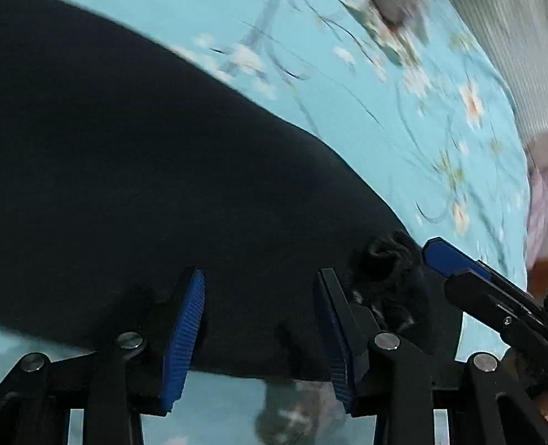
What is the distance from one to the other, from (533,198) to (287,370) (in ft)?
5.43

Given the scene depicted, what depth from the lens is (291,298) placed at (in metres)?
0.20

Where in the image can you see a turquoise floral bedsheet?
[320,1]

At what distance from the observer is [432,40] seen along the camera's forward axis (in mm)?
427

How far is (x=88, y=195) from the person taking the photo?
5.25 inches

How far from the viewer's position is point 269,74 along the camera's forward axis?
0.23m

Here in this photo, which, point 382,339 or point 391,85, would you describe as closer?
point 382,339

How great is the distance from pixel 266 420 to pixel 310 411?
44 millimetres

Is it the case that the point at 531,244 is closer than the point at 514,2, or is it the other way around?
the point at 514,2

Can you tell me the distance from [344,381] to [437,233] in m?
0.36

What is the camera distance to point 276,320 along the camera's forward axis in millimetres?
197

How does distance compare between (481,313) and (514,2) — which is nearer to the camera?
(481,313)

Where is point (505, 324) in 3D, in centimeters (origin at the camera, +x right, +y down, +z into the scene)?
(11.7, 5.5, 13.7)

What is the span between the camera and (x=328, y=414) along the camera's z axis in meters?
0.24

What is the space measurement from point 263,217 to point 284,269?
3.4cm

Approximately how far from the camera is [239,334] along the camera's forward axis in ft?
0.60

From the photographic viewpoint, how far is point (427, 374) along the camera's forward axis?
0.216 feet

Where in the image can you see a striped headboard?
(546,1)

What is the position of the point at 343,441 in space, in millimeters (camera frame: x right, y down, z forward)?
(64, 198, 253)
